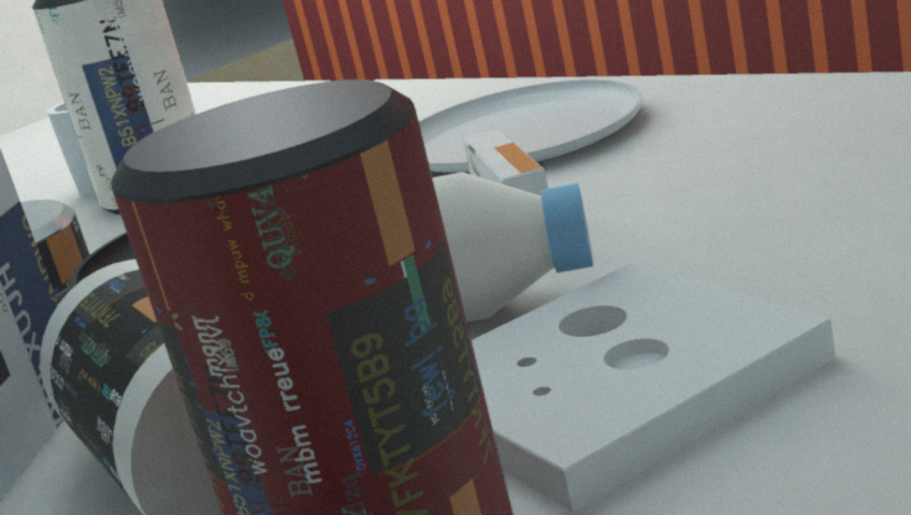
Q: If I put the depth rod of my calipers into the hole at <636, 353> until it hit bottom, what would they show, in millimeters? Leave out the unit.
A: 5
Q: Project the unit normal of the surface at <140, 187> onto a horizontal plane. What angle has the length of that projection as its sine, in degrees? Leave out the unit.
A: 45
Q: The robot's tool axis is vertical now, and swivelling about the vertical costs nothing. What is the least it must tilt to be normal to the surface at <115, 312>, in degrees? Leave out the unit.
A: 21
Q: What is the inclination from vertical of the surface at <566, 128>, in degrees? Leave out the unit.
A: 90
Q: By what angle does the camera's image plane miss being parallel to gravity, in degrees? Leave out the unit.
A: 21
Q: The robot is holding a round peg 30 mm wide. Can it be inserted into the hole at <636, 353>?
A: No
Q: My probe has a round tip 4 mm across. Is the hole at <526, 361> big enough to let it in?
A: Yes
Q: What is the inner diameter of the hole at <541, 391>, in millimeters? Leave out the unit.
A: 5
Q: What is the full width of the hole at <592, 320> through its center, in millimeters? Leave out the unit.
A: 22
